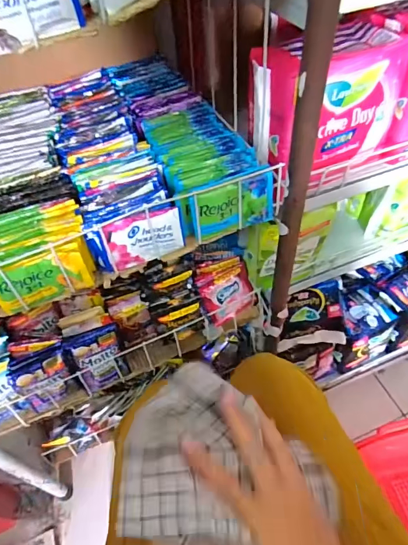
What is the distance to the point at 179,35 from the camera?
771mm

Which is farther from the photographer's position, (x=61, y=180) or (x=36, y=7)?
(x=61, y=180)

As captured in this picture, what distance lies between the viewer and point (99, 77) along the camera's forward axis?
0.601m

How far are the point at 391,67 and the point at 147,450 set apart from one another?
481mm

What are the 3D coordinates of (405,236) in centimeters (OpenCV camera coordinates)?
(37.7, -6.8, 72.8)

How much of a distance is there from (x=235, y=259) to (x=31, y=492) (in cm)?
60.4

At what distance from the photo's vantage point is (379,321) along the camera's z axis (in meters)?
0.740

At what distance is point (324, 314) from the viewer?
0.694 metres

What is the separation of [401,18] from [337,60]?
4.89 inches

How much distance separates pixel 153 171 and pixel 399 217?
0.468 meters

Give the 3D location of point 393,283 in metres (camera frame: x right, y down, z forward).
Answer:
(0.388, 0.022, 0.796)

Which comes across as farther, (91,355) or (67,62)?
(67,62)

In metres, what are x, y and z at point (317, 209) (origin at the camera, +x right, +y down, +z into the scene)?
(0.168, -0.092, 0.574)

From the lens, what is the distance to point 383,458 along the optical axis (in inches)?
33.31

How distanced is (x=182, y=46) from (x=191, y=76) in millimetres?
58

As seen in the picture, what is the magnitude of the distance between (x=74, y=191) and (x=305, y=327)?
46.0cm

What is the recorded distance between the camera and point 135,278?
2.150 feet

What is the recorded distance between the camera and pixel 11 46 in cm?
27.2

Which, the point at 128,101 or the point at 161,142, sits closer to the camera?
the point at 161,142

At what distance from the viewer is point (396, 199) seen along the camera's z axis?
66.4 centimetres

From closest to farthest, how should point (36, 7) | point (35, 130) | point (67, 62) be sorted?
point (36, 7) < point (35, 130) < point (67, 62)

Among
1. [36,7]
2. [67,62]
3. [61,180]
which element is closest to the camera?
[36,7]

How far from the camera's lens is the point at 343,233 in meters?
0.814
